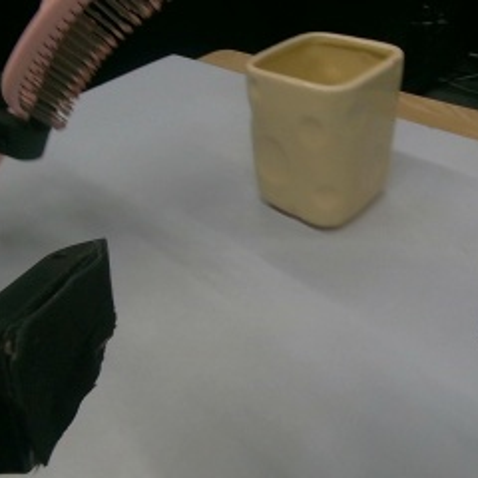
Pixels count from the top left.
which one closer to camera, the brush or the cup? The brush
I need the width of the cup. 9.9 cm
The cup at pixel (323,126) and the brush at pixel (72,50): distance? 14.0 cm
